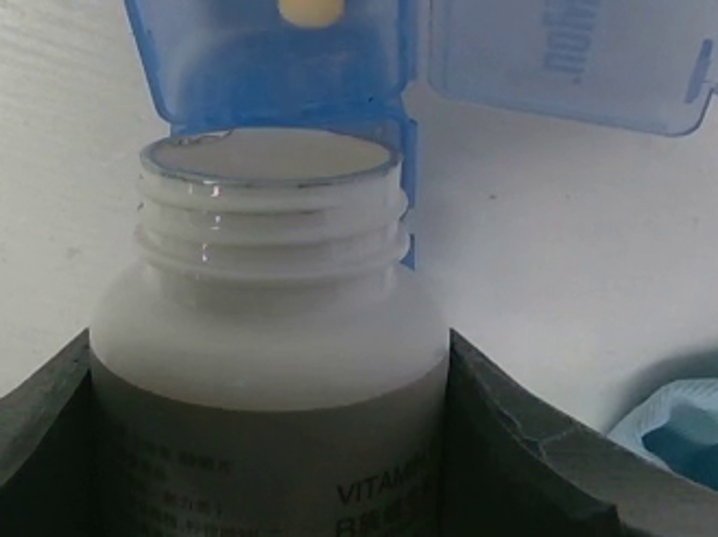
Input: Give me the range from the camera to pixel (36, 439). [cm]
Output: 9.2 centimetres
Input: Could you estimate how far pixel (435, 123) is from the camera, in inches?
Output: 6.5 inches
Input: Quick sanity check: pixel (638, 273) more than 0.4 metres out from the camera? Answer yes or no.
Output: No
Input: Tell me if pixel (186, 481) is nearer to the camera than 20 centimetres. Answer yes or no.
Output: Yes
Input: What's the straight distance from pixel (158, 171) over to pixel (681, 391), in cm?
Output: 18.2 centimetres
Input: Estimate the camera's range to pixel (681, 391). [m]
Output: 0.238 metres
